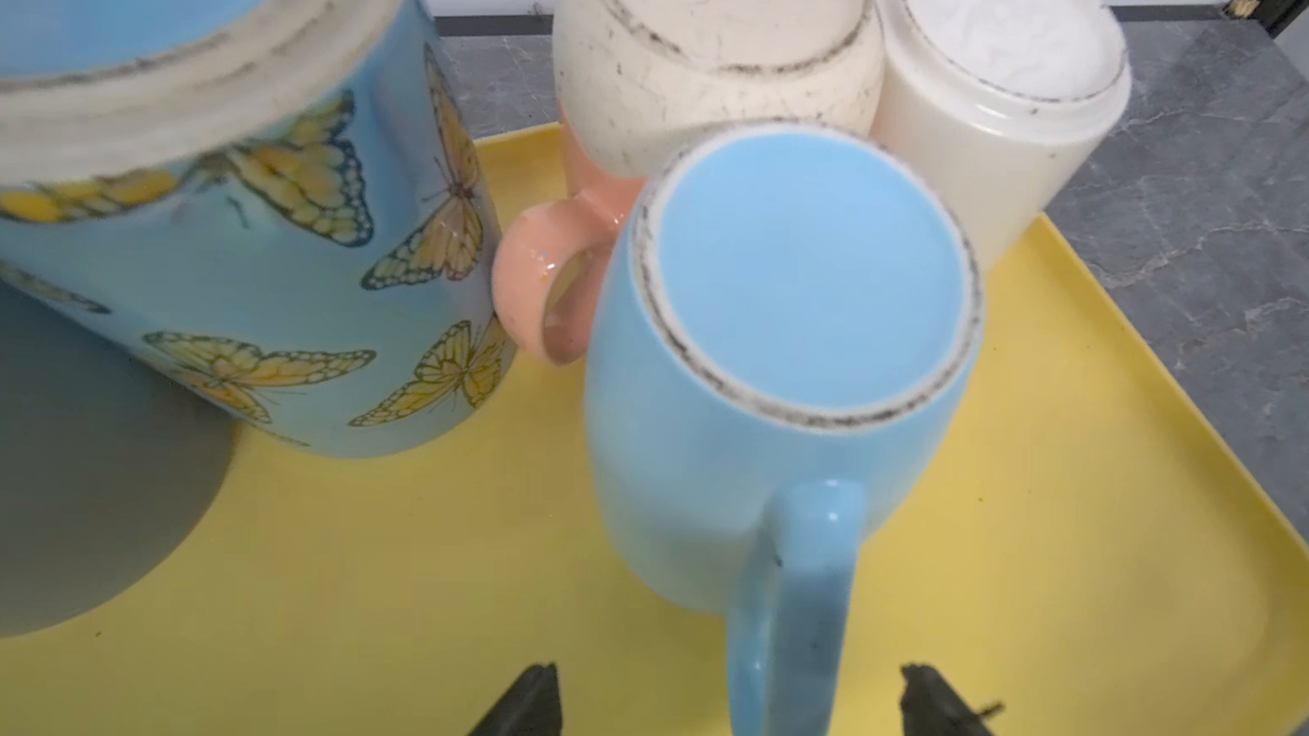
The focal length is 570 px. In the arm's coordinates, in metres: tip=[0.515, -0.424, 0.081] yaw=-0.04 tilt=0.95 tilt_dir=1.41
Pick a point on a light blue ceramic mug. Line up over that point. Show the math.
Light blue ceramic mug: pixel (789, 314)
Where the gripper would land: (681, 690)
Offset right in the picture ≈ 0.004 m
Offset up in the picture ≈ 0.048 m
Picture right, in the arm's axes = (cos(yaw), sin(yaw)) = (cos(-0.04), sin(-0.04)) = (0.999, -0.040)
Picture up, in the arm's axes = (-sin(yaw), cos(yaw)) = (0.040, 0.999)
Move = offset right × picture right + offset up × picture up = 0.004 × (0.999, -0.040) + 0.048 × (0.040, 0.999) = (0.006, 0.048) m
New position = tip + move = (0.515, -0.424) + (0.006, 0.048) = (0.521, -0.376) m
Length of the move = √(0.006² + 0.048²) = 0.048 m
Lined up before the move (within 0.02 m)? 0.048 ≥ 0.02, so no
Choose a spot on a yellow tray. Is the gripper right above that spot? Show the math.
Yellow tray: pixel (233, 718)
Where the gripper would land: (681, 690)
Offset right in the picture ≈ -0.108 m
Offset up in the picture ≈ -0.004 m
Picture right, in the arm's axes = (cos(yaw), sin(yaw)) = (cos(-0.04), sin(-0.04)) = (0.999, -0.040)
Picture up, in the arm's axes = (-sin(yaw), cos(yaw)) = (0.040, 0.999)
Move = offset right × picture right + offset up × picture up = -0.108 × (0.999, -0.040) + (-0.004) × (0.040, 0.999) = (-0.108, 0.000) m
New position = tip + move = (0.515, -0.424) + (-0.108, 0.000) = (0.407, -0.424) m
Length of the move = √((-0.108)² + 0.000²) = 0.108 m
Lined up (within 0.02 m)? 0.108 ≥ 0.02, so no
